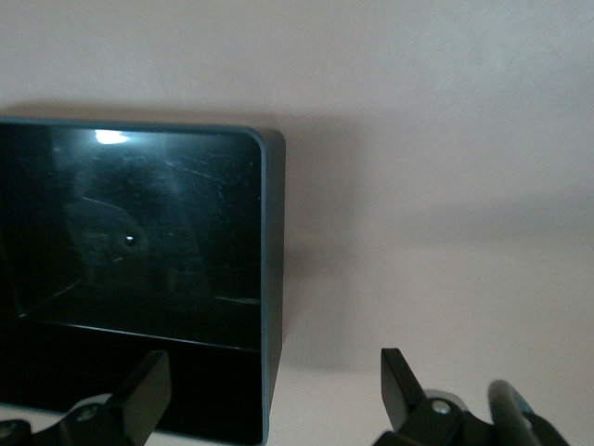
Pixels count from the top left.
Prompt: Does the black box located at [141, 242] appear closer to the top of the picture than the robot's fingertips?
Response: yes

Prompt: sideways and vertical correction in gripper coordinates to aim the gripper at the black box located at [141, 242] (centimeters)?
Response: left 13.5 cm; up 2.3 cm

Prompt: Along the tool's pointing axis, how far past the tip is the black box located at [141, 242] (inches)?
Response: 6.9 in

